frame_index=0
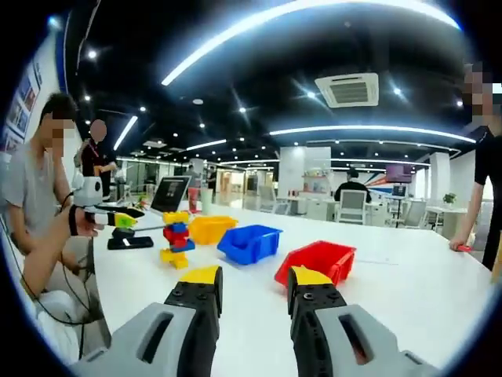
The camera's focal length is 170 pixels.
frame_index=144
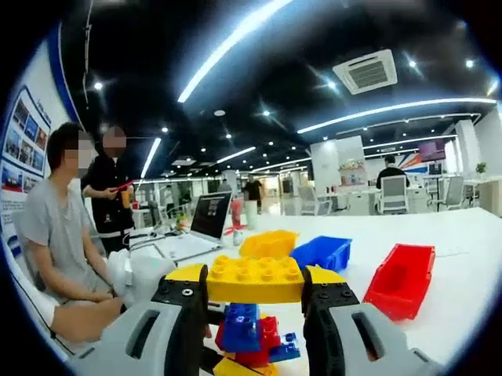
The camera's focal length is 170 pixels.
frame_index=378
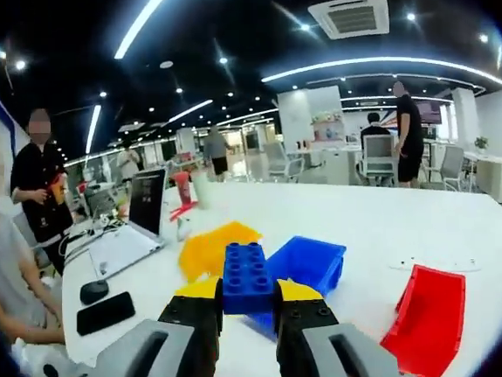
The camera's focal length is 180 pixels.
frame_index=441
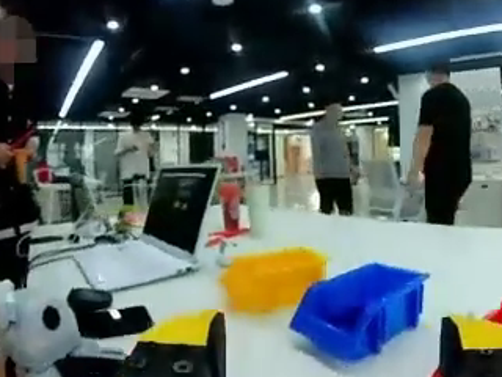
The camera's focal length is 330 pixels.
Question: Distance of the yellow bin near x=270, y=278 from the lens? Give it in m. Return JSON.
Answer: {"estimate_m": 0.52}

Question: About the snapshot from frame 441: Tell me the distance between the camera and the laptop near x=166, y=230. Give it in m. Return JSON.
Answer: {"estimate_m": 0.89}

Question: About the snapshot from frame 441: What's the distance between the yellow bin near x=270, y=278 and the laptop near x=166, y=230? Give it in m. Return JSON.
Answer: {"estimate_m": 0.45}

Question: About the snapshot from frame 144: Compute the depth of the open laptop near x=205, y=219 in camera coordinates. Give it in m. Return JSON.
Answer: {"estimate_m": 0.82}

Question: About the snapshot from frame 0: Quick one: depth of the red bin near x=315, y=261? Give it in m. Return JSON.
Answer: {"estimate_m": 0.38}

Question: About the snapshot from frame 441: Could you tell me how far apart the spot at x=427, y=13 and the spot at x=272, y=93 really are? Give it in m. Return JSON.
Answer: {"estimate_m": 2.84}

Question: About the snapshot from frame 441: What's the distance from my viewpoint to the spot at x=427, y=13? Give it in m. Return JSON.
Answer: {"estimate_m": 2.89}

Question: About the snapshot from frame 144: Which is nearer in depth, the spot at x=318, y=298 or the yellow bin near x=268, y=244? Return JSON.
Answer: {"estimate": "spot at x=318, y=298"}

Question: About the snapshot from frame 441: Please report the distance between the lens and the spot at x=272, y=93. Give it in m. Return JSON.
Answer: {"estimate_m": 5.23}

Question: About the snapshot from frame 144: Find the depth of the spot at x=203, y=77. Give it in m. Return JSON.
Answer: {"estimate_m": 1.82}

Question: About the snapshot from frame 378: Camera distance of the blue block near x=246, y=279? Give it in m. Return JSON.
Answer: {"estimate_m": 0.10}

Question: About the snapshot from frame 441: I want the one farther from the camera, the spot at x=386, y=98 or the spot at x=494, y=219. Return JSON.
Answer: {"estimate": "spot at x=386, y=98"}

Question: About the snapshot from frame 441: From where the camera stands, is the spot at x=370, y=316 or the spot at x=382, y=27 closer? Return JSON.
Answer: {"estimate": "spot at x=370, y=316"}

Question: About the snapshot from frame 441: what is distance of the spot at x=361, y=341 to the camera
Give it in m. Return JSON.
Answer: {"estimate_m": 0.35}

